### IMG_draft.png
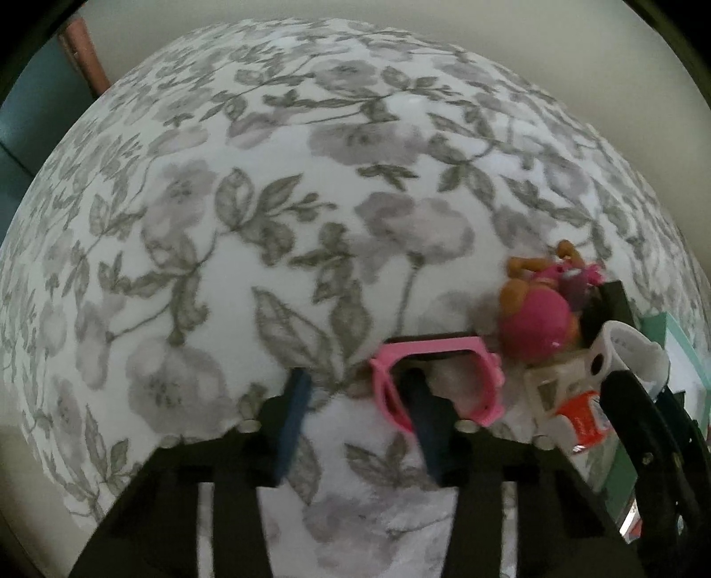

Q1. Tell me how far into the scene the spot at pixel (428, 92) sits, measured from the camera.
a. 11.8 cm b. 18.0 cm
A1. b

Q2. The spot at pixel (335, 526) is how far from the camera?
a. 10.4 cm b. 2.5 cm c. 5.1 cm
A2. a

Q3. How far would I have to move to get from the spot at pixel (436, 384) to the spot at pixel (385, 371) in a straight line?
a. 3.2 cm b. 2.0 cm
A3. a

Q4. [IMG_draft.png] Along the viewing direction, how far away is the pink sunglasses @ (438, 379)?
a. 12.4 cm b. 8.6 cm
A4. a

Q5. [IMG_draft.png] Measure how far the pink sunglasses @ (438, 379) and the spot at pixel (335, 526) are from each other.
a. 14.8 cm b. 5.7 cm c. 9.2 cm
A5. c

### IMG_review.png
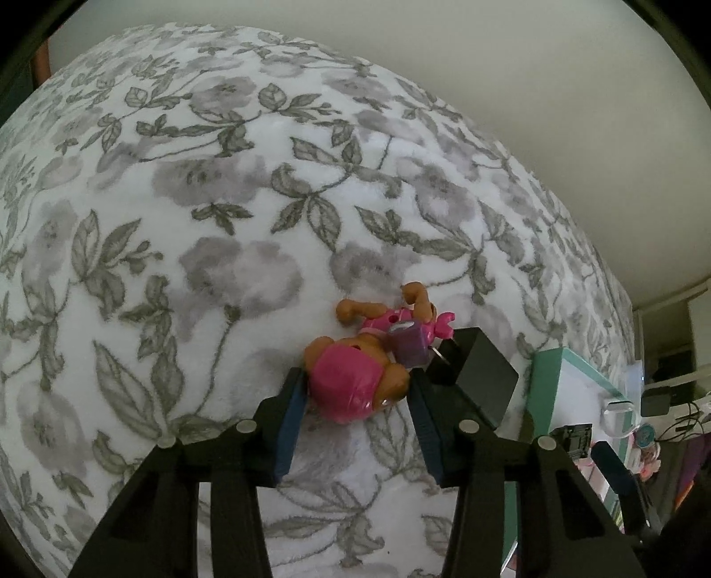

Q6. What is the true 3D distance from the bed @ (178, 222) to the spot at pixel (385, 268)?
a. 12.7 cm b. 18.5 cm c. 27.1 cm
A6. a

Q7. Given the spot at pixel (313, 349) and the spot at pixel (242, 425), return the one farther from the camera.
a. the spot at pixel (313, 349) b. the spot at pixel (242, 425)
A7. a

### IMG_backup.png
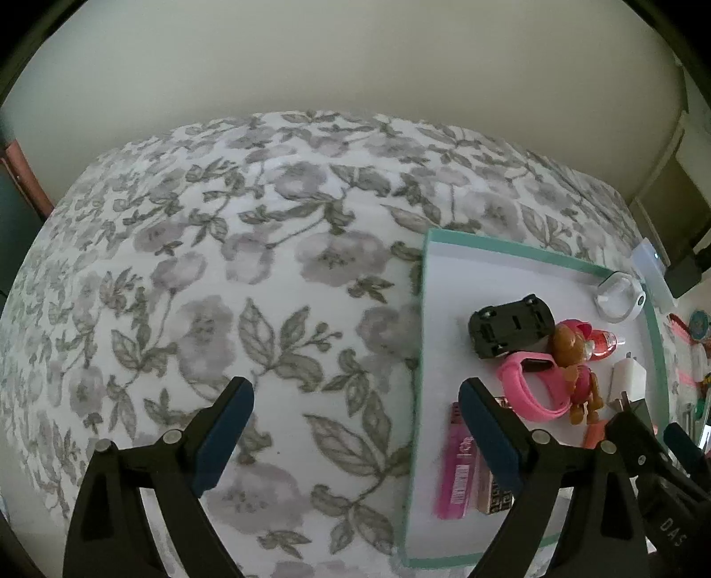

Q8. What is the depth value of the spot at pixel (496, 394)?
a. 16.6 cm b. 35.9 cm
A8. a

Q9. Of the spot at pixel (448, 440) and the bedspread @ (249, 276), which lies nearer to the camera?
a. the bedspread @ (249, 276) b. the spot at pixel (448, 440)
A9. b

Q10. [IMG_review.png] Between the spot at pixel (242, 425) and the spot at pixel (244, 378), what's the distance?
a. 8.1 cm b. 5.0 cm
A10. b

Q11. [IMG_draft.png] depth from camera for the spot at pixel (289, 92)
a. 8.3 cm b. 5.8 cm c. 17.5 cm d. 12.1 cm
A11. c

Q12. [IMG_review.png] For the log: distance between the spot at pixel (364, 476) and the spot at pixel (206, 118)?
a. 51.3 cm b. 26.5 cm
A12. b

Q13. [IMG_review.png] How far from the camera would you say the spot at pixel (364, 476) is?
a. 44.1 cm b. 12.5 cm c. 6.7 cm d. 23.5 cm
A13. b

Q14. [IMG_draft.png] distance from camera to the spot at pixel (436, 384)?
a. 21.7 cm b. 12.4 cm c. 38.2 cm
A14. b

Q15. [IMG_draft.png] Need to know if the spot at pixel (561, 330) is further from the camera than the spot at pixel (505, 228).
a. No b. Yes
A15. a

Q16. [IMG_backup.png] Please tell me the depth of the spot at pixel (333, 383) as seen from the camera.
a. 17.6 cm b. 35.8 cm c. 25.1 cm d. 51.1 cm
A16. a

